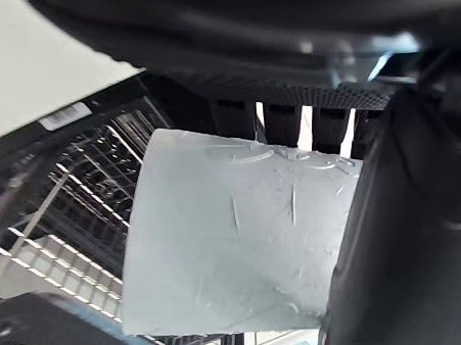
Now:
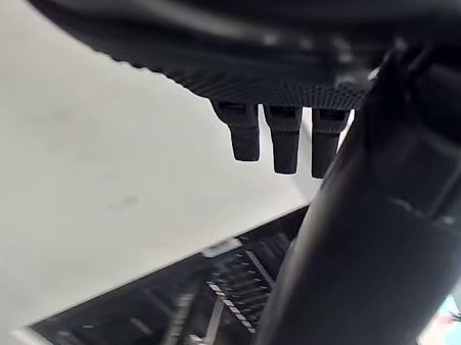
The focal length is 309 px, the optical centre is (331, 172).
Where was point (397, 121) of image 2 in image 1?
on the gripper
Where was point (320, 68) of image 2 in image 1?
on the gripper
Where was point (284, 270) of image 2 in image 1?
on the gripper
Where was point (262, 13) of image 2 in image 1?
on the gripper
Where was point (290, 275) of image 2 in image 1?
on the gripper
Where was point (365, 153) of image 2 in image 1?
on the gripper
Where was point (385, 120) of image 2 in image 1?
on the gripper
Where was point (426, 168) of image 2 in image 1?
on the gripper
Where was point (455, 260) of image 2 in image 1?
on the gripper
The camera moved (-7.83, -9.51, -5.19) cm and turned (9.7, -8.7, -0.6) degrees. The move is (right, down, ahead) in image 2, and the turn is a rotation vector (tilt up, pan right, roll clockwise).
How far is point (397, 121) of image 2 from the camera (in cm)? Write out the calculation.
In image 1: it moves with the camera, so can't triangulate
Estimated depth ≈ 5.6 cm
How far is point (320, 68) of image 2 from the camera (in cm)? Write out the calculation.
In image 1: it moves with the camera, so can't triangulate
Estimated depth ≈ 5.7 cm
